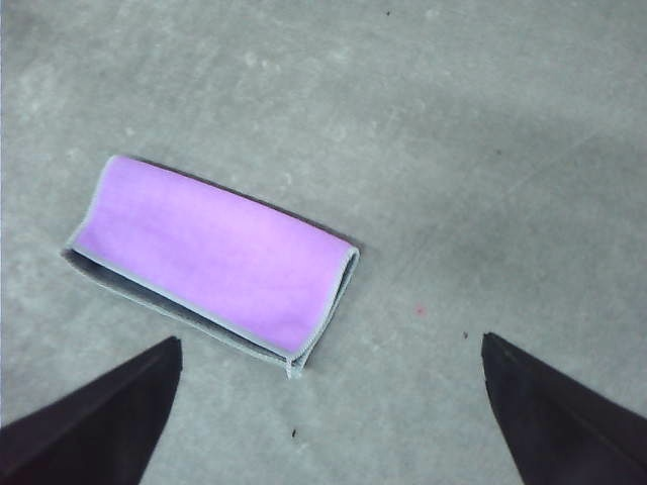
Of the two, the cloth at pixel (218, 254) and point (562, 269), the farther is the cloth at pixel (218, 254).
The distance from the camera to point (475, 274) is 0.352 m.
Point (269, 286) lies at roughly 0.378 m from the camera.
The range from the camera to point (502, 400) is 0.112 m.
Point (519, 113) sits 0.377 m from the camera.
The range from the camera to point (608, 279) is 0.333 m.
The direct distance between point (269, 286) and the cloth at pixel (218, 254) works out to 0.055 m.
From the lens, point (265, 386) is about 0.364 m away.
